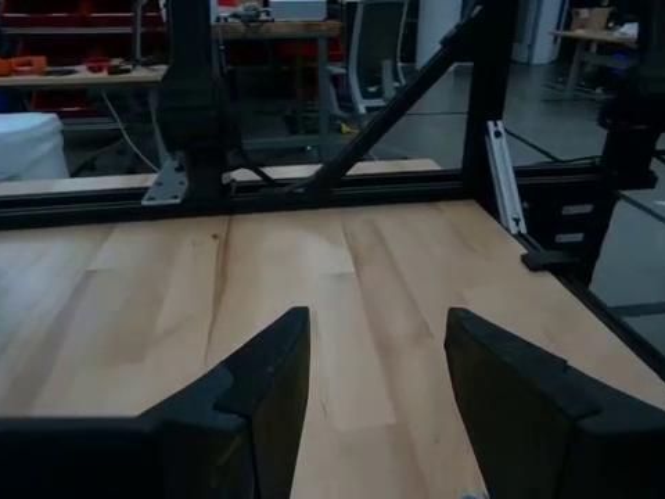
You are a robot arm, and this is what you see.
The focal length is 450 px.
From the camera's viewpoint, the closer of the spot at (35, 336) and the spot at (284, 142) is the spot at (35, 336).
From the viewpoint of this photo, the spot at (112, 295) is 425 mm away.
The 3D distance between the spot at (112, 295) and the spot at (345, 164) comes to 322 mm.
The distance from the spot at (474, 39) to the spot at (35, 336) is 544 mm.
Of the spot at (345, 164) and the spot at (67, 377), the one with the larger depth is the spot at (345, 164).
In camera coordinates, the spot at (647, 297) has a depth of 1776 mm.
